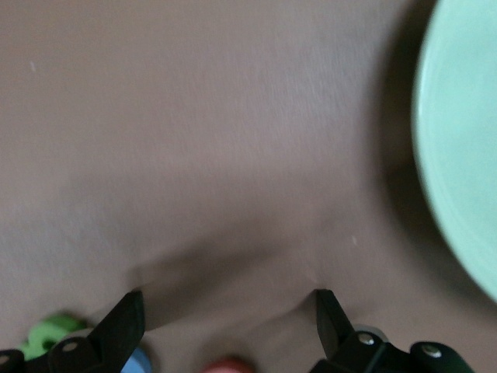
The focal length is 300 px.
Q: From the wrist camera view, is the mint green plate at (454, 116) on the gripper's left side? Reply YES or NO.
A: NO
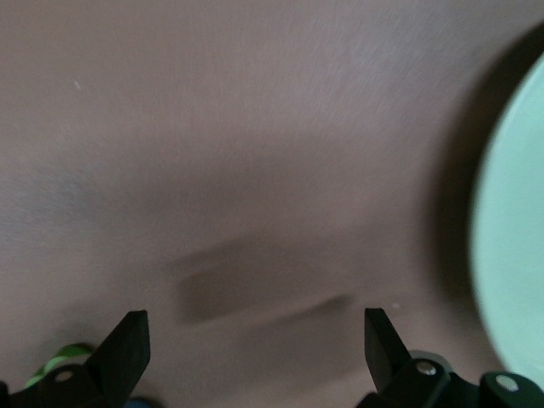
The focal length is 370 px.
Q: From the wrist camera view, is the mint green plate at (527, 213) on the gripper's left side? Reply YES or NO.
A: NO
